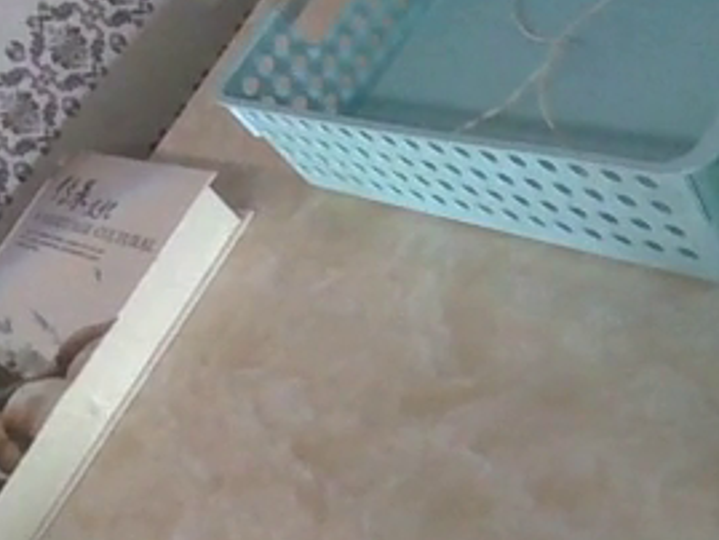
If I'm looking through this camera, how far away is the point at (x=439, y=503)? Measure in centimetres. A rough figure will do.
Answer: Around 45 cm.
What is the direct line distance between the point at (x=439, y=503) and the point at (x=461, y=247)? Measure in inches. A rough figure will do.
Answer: Around 6 in.
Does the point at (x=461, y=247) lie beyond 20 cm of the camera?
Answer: Yes.
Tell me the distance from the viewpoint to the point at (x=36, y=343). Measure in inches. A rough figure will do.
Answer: Around 24 in.
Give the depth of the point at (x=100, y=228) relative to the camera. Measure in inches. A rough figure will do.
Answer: Around 25 in.
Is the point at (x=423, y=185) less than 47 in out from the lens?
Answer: Yes.
